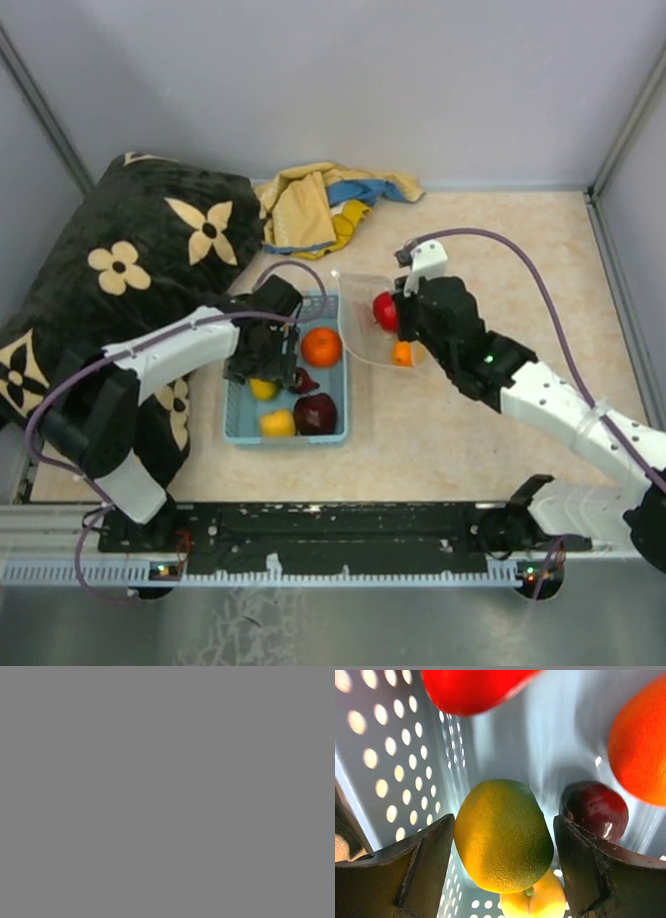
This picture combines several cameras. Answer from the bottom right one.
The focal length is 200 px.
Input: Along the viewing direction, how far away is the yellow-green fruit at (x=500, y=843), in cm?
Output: 11.8 cm.
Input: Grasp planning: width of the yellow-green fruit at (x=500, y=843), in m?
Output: 0.060 m.
